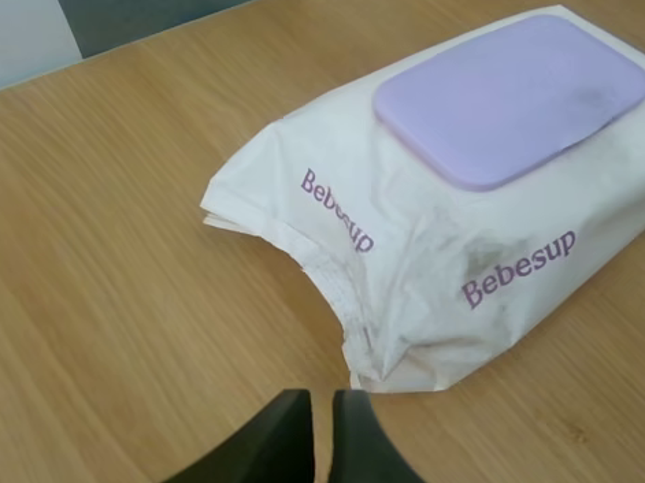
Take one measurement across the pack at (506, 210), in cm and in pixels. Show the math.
Physical size ≈ 12.1 cm
Opposite edges: (384, 69), (575, 289)
Size in the image = √((575 − 384)² + (289 − 69)²) = 291 px
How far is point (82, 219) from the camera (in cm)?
25.4
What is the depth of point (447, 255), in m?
0.18
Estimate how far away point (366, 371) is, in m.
0.18
